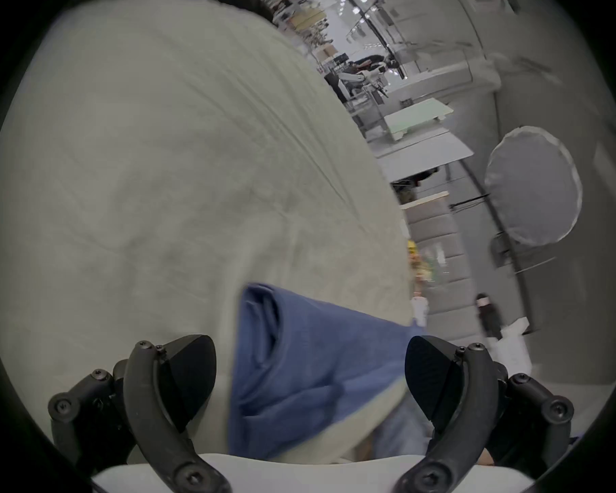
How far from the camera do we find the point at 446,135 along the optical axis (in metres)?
2.691

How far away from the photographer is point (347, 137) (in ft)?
1.824

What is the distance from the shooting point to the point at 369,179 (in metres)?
0.622

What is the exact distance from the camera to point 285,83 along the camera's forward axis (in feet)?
0.960

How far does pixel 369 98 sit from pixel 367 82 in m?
0.371

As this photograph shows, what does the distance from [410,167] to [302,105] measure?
10.632 ft

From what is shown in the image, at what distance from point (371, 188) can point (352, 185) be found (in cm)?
19.6

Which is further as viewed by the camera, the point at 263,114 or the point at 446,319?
the point at 446,319

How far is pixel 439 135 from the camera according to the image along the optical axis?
2.823 metres

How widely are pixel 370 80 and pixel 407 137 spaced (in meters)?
1.344

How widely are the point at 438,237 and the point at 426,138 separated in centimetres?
324.3

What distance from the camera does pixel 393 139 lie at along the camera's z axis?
3309 millimetres

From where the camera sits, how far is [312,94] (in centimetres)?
42.1

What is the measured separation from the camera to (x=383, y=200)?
2.363 feet

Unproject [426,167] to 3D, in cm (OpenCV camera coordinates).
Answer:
(191.1, -128.8, 258.8)

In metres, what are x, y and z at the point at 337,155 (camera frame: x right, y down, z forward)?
(0.065, -0.204, 0.399)

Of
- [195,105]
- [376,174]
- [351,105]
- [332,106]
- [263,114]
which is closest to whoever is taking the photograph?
[195,105]

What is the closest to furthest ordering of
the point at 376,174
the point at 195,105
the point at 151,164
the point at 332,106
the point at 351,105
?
the point at 151,164 → the point at 195,105 → the point at 332,106 → the point at 376,174 → the point at 351,105

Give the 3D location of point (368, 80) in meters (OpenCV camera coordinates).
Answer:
(1.127, -3.142, 2.652)

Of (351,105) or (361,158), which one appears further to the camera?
(351,105)

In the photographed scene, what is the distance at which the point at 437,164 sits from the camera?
2453mm

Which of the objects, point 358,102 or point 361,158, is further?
point 358,102

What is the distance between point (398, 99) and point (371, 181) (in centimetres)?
543.3
